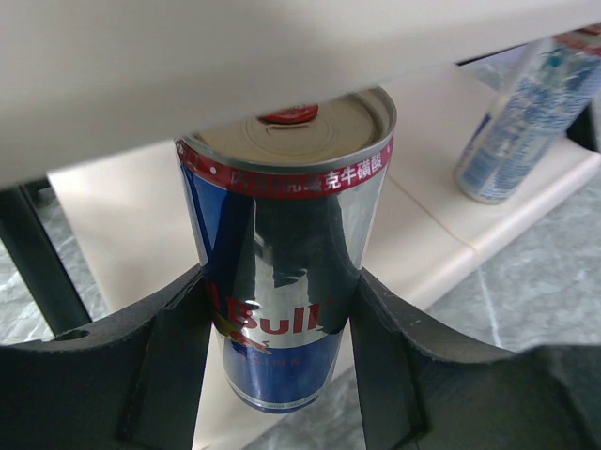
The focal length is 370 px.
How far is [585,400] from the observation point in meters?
0.031

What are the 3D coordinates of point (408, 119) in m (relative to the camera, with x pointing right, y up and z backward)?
(0.111, 0.109, -0.369)

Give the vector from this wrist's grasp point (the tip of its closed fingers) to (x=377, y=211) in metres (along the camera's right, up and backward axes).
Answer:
(0.066, 0.030, -0.134)

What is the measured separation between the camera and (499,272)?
29.6 cm

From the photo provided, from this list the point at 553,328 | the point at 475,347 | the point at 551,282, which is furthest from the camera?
the point at 551,282

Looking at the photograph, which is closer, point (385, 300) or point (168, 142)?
point (385, 300)

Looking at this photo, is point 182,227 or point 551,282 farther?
point 551,282

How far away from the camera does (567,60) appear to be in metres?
0.219

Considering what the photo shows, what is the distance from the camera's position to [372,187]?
8.6 cm

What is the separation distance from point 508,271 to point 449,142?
134mm

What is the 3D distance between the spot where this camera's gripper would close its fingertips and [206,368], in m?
0.083

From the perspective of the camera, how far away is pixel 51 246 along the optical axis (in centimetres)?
14.7

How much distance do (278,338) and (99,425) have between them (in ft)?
0.183

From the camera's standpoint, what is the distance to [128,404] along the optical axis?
71 millimetres

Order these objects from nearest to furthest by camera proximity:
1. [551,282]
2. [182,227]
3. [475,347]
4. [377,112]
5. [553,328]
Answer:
[475,347], [377,112], [182,227], [553,328], [551,282]

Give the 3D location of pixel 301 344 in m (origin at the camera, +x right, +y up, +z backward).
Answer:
(0.001, -0.037, -0.116)

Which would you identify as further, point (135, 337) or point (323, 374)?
point (323, 374)

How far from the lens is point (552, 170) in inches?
13.77

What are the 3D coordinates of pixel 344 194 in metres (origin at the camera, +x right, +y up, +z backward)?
(0.010, 0.007, -0.079)

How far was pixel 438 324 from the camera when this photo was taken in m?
0.086

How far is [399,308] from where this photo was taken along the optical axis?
0.313ft

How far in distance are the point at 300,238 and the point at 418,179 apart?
25.7 cm

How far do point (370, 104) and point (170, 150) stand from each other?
233 millimetres

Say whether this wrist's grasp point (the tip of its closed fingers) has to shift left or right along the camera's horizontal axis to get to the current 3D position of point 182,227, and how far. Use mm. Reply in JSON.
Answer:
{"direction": "left", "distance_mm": 73}

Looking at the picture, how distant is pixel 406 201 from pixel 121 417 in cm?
26.3

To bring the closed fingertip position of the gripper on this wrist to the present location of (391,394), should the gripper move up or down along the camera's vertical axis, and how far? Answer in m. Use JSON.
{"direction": "down", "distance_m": 0.019}

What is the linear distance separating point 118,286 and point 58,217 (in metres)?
0.098
